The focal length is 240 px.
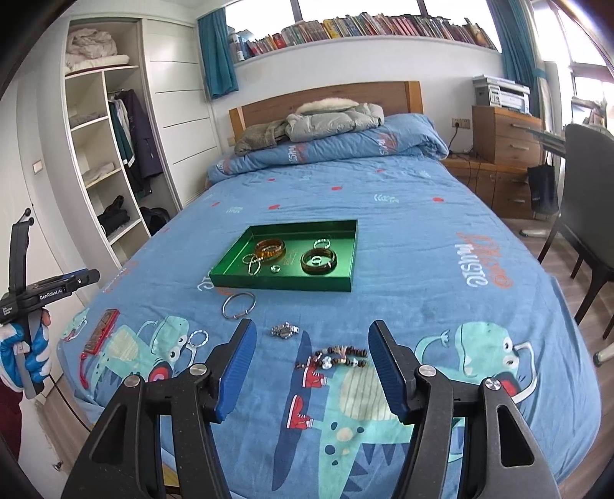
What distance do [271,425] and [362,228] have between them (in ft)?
1.61

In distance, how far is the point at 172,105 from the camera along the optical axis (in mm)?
1270

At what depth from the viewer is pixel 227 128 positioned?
1.82 meters

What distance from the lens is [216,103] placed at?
167.6 centimetres

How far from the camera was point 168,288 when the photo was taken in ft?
1.73

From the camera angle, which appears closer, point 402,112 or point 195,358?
point 195,358

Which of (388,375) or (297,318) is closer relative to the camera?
(388,375)

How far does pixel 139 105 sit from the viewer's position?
102.5cm

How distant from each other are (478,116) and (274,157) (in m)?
1.60

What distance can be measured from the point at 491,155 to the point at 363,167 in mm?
1073

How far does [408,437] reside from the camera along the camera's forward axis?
20.2 centimetres

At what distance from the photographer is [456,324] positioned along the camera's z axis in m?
0.30

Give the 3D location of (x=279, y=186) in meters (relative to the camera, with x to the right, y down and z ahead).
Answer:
(-0.151, -0.349, 1.050)

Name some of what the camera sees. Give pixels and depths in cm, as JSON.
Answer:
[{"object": "green tray", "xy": [282, 281], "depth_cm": 43.5}]

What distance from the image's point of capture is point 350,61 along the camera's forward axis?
51.92 inches

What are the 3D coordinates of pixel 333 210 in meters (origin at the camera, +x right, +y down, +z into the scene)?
(0.064, -0.159, 0.721)

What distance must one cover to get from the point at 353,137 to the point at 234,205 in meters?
0.83

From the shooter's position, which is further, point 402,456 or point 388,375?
point 402,456
